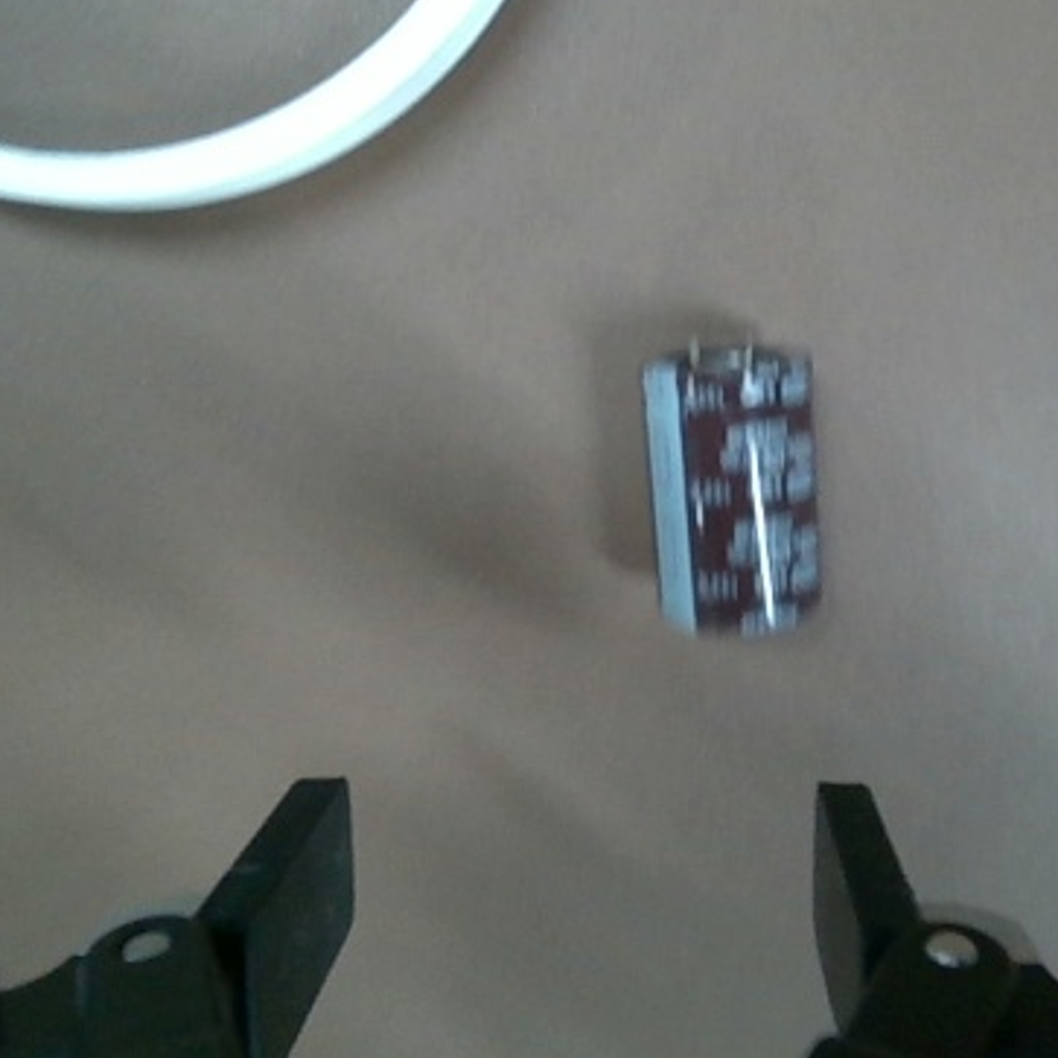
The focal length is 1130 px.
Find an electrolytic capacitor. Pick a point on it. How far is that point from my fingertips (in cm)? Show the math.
Where the fingertips would meet: pixel (579, 871), depth ≈ 16.4 cm
Electrolytic capacitor: pixel (730, 409), depth ≈ 19.1 cm
Forward = object depth − fingertip depth = 19.1 − 16.4 = 2.7 cm
Right of the fingertips ≈ 2.4 cm
Down from the fingertips ≈ -6.8 cm
Distance = √(forward² + right² + down²) = √(2.7² + 2.4² + (-6.8)²) = 7.7 cm
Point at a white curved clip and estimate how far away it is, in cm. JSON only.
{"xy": [275, 147], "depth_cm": 18.2}
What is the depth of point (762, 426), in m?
0.192
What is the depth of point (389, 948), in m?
0.231
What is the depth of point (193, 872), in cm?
22.6
